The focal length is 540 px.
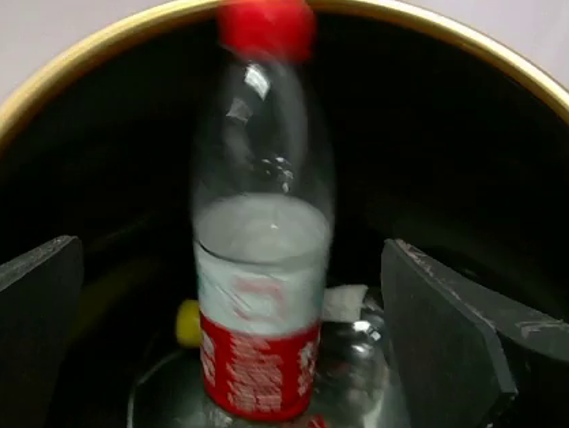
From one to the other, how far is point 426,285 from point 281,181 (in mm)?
112

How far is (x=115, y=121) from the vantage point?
0.754ft

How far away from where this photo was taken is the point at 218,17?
0.220m

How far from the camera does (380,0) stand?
0.220 metres

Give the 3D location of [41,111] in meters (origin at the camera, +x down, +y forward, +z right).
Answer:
(-0.039, 0.195, -0.092)

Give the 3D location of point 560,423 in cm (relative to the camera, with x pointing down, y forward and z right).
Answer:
(2.4, 6.5, 3.2)

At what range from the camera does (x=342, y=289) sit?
34.2 centimetres

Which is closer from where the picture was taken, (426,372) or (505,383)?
(505,383)

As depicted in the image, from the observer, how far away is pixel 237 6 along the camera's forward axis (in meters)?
0.209

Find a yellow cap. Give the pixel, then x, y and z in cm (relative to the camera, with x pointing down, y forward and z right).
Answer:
(187, 322), at (7.2, 35.5, -6.5)

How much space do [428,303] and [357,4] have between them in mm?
153

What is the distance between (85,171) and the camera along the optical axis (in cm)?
22.8

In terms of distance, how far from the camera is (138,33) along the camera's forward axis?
0.693ft

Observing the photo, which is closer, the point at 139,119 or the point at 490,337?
the point at 490,337

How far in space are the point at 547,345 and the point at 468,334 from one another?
0.053 feet

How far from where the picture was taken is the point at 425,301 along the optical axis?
0.114 metres

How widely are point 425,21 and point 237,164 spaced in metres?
0.096

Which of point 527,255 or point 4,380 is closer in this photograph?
point 4,380
